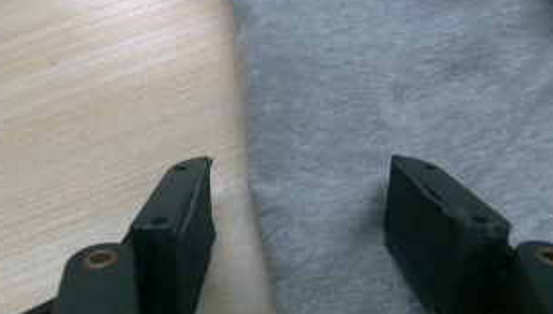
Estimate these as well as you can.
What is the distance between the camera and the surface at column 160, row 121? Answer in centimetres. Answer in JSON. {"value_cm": 12.6}
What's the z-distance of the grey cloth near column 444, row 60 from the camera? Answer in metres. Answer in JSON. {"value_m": 0.127}
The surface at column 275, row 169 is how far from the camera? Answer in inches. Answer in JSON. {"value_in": 4.0}
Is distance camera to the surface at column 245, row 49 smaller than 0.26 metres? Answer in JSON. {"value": true}
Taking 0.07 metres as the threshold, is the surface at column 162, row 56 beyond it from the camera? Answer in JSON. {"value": true}
